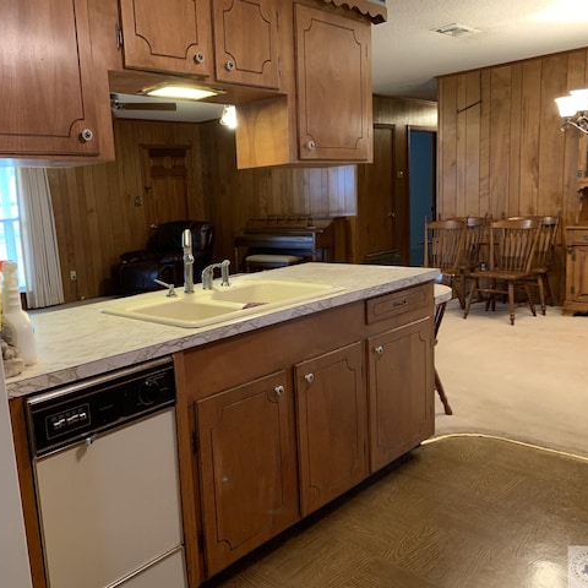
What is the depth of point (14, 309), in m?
1.414
